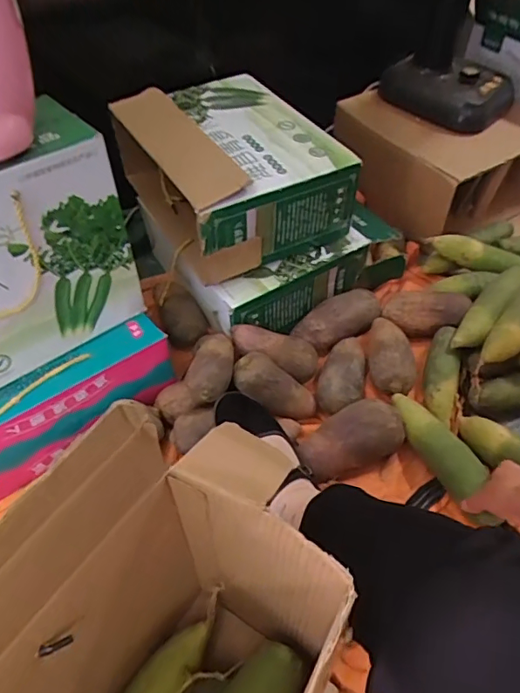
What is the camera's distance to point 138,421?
264 millimetres

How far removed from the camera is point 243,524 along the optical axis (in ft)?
1.075

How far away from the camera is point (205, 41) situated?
36.71 inches

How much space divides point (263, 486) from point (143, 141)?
0.630 metres

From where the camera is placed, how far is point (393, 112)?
3.463 feet

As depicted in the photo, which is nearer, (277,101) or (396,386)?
(396,386)

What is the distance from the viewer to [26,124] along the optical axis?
0.524 meters

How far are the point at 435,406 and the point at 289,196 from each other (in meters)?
0.375

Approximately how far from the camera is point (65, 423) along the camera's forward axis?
688 mm

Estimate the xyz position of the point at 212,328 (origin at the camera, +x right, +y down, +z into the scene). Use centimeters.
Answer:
(-8.5, -3.2, 91.3)

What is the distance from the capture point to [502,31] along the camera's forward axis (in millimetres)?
1092

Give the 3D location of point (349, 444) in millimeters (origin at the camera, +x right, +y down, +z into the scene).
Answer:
(122, 134, 695)

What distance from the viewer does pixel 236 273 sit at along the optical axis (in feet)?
2.630

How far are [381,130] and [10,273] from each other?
779 mm

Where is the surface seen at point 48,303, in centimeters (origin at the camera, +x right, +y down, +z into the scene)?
(-26.3, -5.4, 63.5)

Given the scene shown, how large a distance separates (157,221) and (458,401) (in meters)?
0.613

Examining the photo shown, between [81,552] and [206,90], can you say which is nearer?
[81,552]

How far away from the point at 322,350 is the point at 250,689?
1.820 ft

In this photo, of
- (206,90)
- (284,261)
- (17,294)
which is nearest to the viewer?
(17,294)

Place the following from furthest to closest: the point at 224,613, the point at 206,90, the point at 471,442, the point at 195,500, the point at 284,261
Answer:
1. the point at 206,90
2. the point at 284,261
3. the point at 471,442
4. the point at 224,613
5. the point at 195,500

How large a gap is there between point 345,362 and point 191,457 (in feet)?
1.617

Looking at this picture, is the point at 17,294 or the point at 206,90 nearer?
the point at 17,294

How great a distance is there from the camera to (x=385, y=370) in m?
0.782
